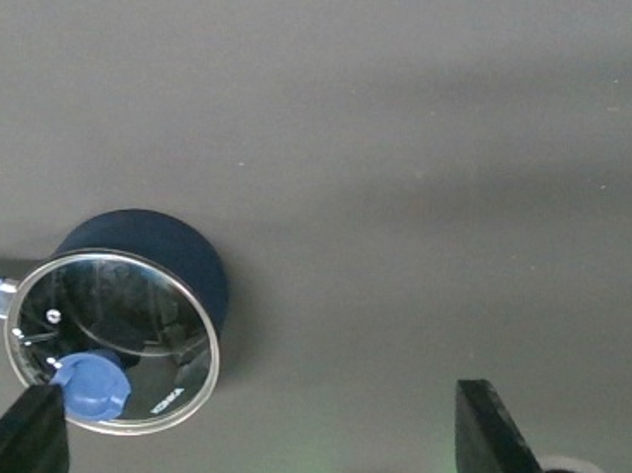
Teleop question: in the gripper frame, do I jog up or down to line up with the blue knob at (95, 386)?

down

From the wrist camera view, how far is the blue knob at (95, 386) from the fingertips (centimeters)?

40.5 cm

